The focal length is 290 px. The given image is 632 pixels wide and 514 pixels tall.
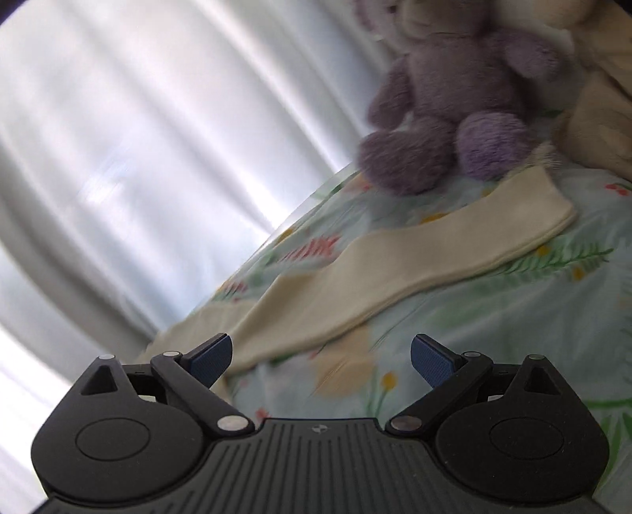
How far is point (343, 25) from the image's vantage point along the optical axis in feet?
1.44

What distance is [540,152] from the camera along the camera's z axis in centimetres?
21.4

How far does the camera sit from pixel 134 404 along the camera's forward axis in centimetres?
5.5

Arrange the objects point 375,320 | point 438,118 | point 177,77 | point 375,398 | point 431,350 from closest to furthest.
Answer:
1. point 431,350
2. point 375,398
3. point 375,320
4. point 438,118
5. point 177,77

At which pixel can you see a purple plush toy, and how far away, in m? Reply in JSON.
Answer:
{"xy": [454, 107], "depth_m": 0.312}

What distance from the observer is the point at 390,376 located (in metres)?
0.19

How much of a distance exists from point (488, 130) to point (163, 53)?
52.4 cm

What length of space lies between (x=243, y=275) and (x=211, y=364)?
14.98 inches

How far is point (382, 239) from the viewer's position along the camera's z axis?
11.84 inches

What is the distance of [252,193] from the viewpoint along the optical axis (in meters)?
0.55

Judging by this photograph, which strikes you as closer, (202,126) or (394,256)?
(394,256)

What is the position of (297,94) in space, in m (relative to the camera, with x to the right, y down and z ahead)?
(-0.043, -0.322, 0.480)

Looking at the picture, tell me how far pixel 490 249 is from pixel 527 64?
0.851 ft

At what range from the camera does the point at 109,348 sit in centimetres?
52.7

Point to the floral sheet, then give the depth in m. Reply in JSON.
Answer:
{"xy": [514, 316], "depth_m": 0.160}

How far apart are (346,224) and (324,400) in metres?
0.23

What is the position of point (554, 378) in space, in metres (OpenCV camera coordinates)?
(0.070, 0.033, 0.063)

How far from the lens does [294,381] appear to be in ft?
0.84

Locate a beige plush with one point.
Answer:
(593, 127)

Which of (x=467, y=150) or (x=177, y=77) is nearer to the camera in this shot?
(x=467, y=150)
